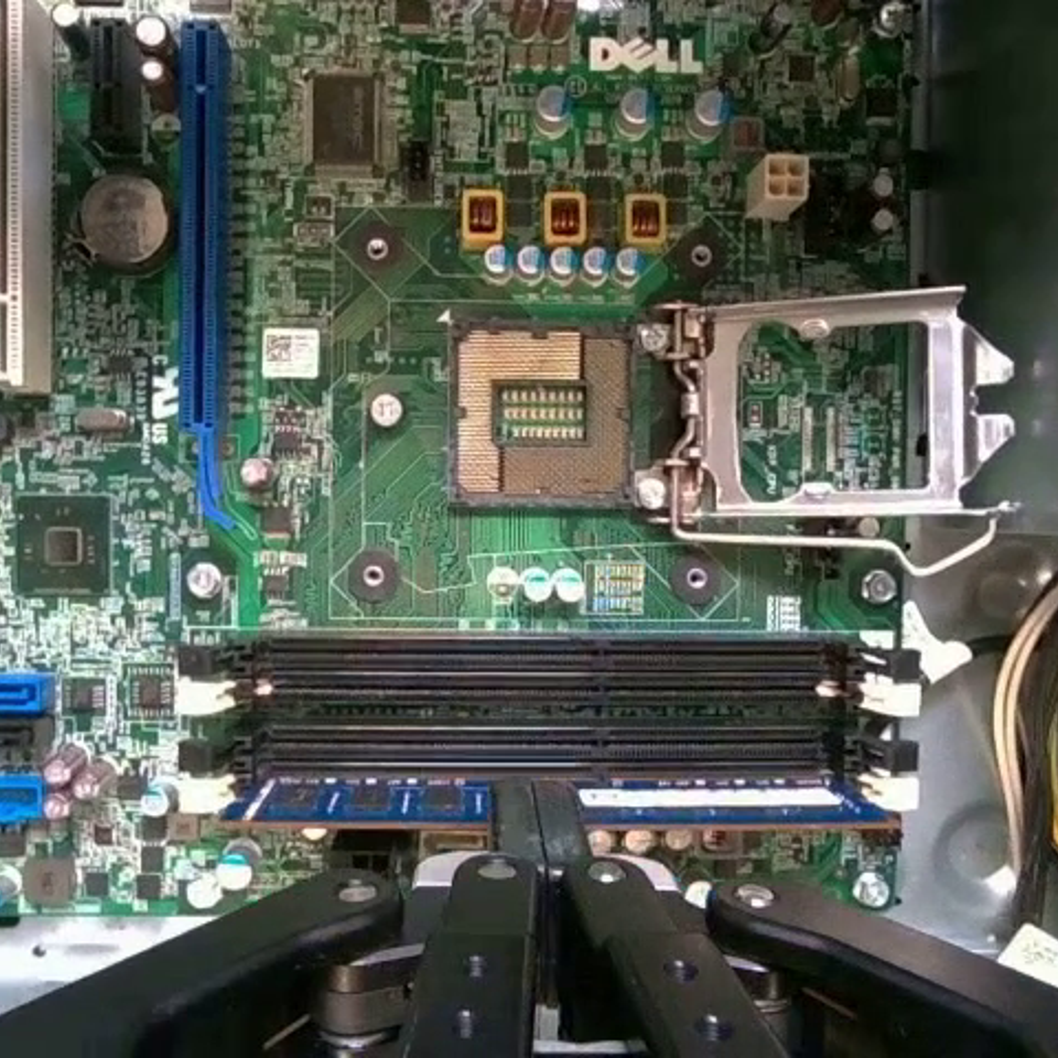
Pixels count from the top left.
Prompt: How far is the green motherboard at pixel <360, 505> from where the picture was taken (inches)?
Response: about 8.0 in

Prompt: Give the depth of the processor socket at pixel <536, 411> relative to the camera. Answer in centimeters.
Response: about 20.2 cm

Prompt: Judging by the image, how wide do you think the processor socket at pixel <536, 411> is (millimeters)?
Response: about 39 mm

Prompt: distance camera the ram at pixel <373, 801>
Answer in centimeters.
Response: about 18.8 cm

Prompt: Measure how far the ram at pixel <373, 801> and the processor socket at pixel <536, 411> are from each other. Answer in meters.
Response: about 0.095 m

